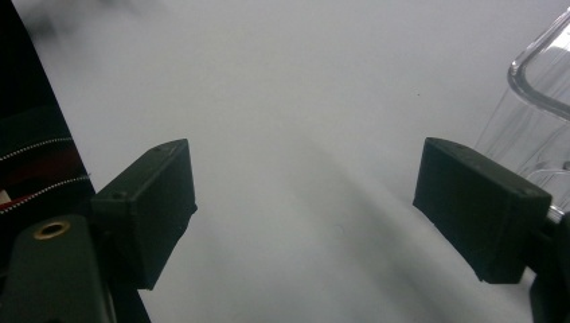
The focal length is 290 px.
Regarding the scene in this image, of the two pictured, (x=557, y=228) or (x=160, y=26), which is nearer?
(x=557, y=228)

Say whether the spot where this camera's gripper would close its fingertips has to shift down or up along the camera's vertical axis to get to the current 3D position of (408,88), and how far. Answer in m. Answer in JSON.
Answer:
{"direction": "up", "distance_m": 0.049}

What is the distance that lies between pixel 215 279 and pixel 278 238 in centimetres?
3.9

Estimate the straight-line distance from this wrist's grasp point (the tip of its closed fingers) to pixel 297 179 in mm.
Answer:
50

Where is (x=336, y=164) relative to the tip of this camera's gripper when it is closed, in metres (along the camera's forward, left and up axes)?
(0.047, -0.020, 0.005)

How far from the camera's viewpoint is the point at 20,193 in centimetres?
24.6

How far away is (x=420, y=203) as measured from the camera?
0.102 metres

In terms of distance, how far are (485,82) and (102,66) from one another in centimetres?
29.9

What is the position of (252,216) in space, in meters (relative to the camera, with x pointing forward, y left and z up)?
(0.160, 0.018, -0.030)

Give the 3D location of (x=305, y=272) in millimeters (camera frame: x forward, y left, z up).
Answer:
(139, -10, -53)

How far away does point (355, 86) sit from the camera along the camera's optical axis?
178mm

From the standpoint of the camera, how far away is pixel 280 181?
16.4 cm

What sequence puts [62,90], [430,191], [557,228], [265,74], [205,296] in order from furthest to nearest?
[62,90] → [265,74] → [205,296] → [430,191] → [557,228]

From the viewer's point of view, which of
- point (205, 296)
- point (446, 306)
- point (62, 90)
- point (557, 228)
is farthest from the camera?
point (62, 90)

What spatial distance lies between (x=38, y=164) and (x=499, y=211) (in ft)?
1.076

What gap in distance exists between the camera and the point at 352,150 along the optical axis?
160mm

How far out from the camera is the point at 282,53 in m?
0.209

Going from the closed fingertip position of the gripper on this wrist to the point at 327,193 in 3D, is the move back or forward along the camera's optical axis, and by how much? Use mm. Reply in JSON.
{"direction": "forward", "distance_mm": 41}

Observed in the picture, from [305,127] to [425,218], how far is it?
0.082 m

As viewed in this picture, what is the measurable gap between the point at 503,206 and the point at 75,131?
279 mm

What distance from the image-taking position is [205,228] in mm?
165

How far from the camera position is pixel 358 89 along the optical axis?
0.581ft

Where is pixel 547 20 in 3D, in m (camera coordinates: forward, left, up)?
(0.162, -0.147, 0.078)

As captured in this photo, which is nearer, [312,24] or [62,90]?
[312,24]

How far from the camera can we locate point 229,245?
0.512 feet

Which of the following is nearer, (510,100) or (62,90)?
(510,100)
